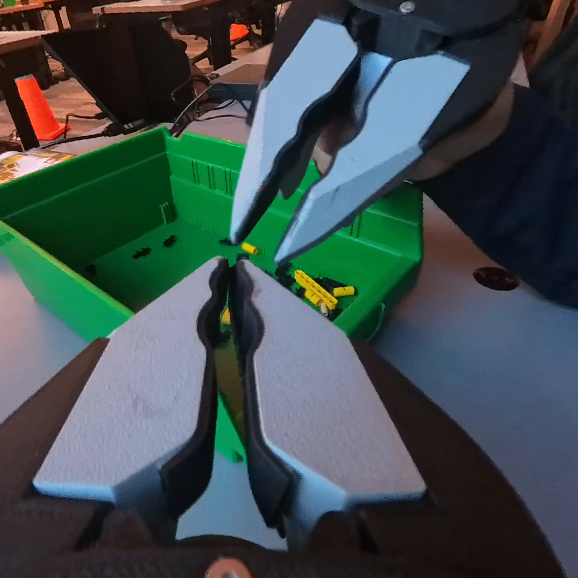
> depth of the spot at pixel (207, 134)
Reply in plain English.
The distance between the lens and the spot at pixel (207, 134) is 73 cm.
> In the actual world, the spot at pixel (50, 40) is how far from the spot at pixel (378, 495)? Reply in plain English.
The Euclidean distance from the spot at pixel (50, 40) to the spot at pixel (378, 495) measures 89 cm.
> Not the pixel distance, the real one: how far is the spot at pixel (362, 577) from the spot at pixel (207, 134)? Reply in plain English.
The distance separating the spot at pixel (362, 577) and the spot at pixel (207, 134) is roughly 77 cm.
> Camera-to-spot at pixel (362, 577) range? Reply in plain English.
The spot at pixel (362, 577) lies at roughly 5 cm from the camera.
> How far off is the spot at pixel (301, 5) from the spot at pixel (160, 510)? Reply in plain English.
As the crow flies, the spot at pixel (160, 510) to the spot at pixel (301, 5) is 20 cm.
